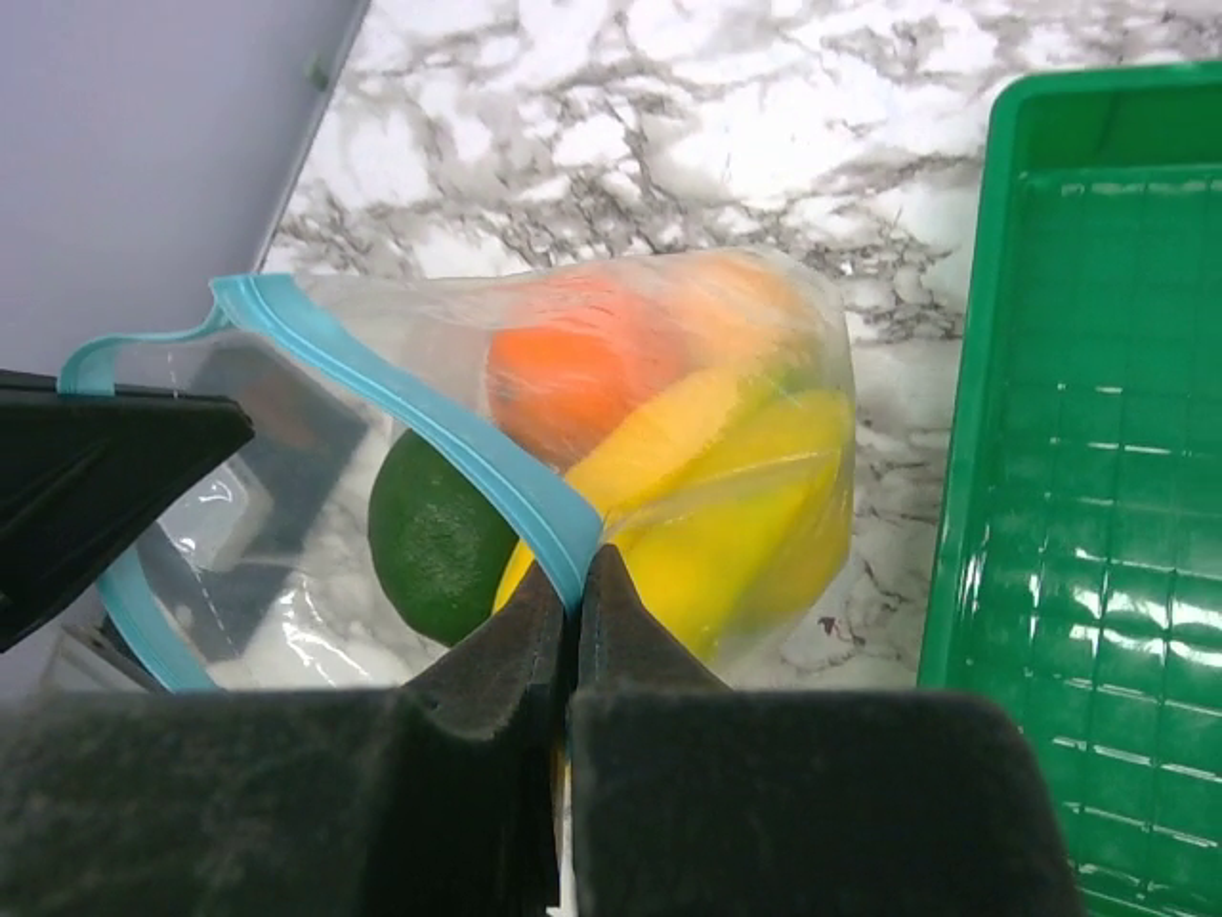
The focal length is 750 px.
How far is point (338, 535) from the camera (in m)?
0.525
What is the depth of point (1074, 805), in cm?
32.7
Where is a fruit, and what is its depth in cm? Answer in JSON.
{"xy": [440, 539], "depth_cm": 23.3}
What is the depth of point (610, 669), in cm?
8.3
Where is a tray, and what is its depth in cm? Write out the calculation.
Location: (1075, 600)
Endpoints: (1071, 75), (1071, 849)
Apparent size = 849 - 75 = 774 px
Real size ≈ 34.4 cm
Distance = focal length × real size / apparent size = 750 × 34.4 / 774 = 33.3 cm
